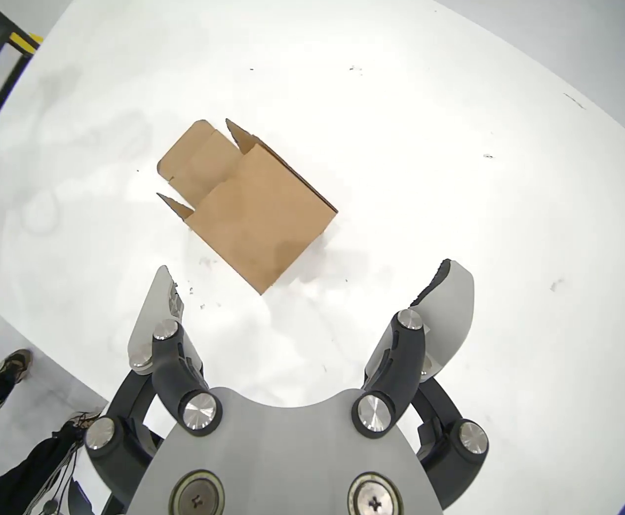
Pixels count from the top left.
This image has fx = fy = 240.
the spot at (97, 456) vs the spot at (406, 87), which is further away
The spot at (406, 87)
the spot at (80, 303) vs the spot at (182, 414), which is further away
The spot at (80, 303)
Distance of the spot at (326, 51) from the lens?
0.257 m
What depth would a depth sensor at the camera report for the spot at (72, 155)?
0.241 m
How far is the spot at (142, 98) from me, looking through this camera?
0.246 m
Estimate how far the spot at (97, 456) lies from the spot at (182, 414) in the physical scene.
0.029 m
Estimate the true distance between the spot at (80, 303) and the spot at (406, 87).
0.442 m
